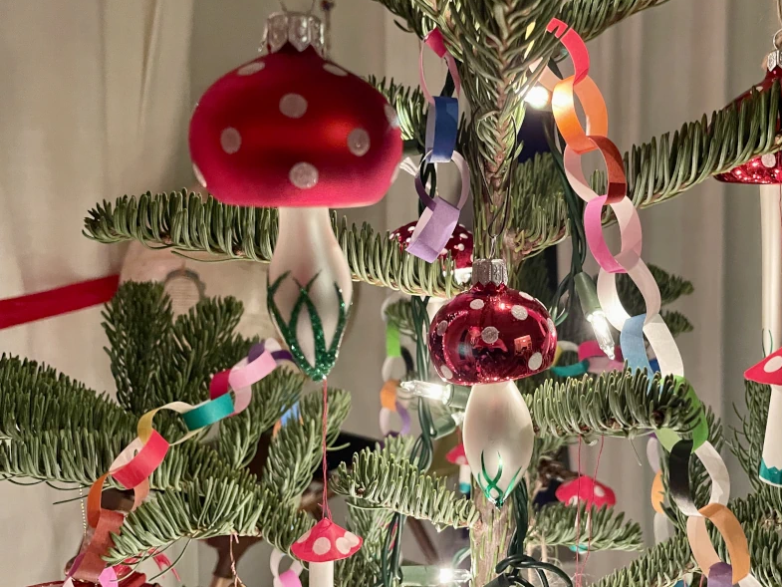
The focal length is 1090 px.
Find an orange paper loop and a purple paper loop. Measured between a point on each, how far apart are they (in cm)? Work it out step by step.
Orange paper loop: at (728, 536), depth ≈ 32.6 cm
Purple paper loop: at (437, 215), depth ≈ 33.1 cm
Difference across the image ≈ 13.0 cm
Depth difference = 33.1 - 32.6 = 0.5 cm
Straight-line distance = sqrt(difference across the image^2 + depth difference^2) = sqrt(13.0^2 + 0.5^2) = 13.0 cm
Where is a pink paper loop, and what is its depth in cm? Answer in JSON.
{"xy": [625, 234], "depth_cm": 32.7}
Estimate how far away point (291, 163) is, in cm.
27.4
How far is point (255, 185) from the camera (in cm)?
27.5
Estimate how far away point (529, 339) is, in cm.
31.9
